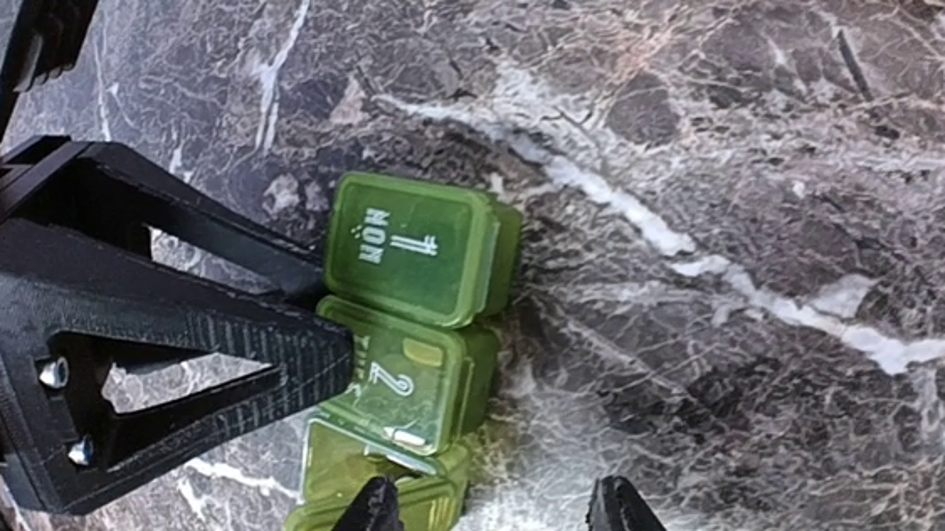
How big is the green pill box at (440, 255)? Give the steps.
Actual size ≈ 4.2 cm
Endpoints: (330, 238), (513, 267)
Apparent size = sqrt((513 - 330)^2 + (267 - 238)^2) = 185 px
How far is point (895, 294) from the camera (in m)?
0.098
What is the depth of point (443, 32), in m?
0.150
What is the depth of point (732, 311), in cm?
11.3
